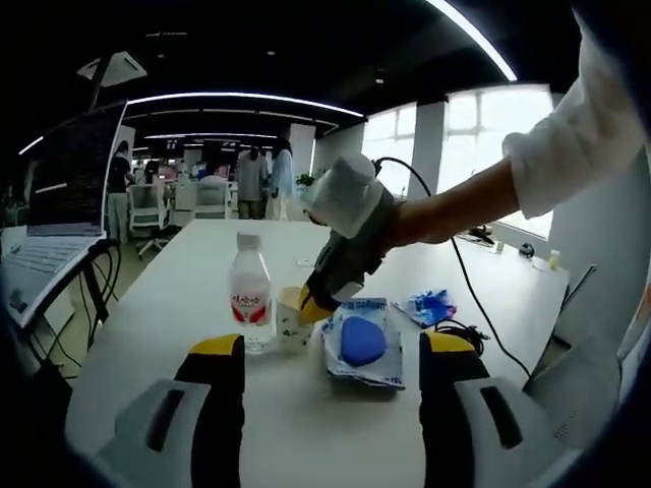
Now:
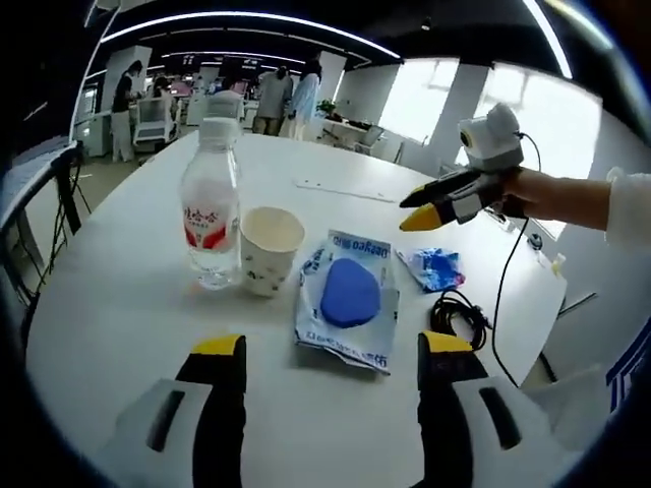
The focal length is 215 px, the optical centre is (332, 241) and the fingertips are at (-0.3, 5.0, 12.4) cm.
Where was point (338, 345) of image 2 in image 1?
[360, 374]
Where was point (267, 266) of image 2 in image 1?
[299, 328]
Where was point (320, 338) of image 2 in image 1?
[347, 372]
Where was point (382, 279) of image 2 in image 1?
[385, 326]
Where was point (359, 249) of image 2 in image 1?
[362, 307]
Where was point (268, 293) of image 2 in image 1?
[299, 349]
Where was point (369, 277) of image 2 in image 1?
[374, 326]
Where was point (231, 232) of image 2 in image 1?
[269, 309]
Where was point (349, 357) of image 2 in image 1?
[371, 380]
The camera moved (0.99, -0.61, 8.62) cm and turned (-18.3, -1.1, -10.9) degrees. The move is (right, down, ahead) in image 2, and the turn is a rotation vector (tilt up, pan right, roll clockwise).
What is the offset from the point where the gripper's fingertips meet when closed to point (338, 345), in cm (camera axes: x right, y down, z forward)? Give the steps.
Match in image 1: (360, 374)
Lens distortion: too large to triangulate
Estimated depth ≈ 18.6 cm
Right of the camera ≈ 0.6 cm
Down from the camera ≈ 9.8 cm
From the fingertips = (right, down, depth) − fingertips = (0.6, 9.8, 18.6) − (-0.3, 5.0, 12.4) = (0.9, 4.8, 6.2) cm
If I closed now, would that point be between the fingertips? no
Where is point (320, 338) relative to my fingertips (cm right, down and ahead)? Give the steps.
Match in image 1: (347, 372)
Lens distortion: too large to triangulate
Estimated depth ≈ 18.7 cm
Right of the camera ≈ -1.1 cm
Down from the camera ≈ 9.0 cm
From the fingertips = (right, down, depth) − fingertips = (-1.1, 9.0, 18.7) − (-0.3, 5.0, 12.4) = (-0.8, 4.0, 6.3) cm
If I closed now, would that point be between the fingertips? no
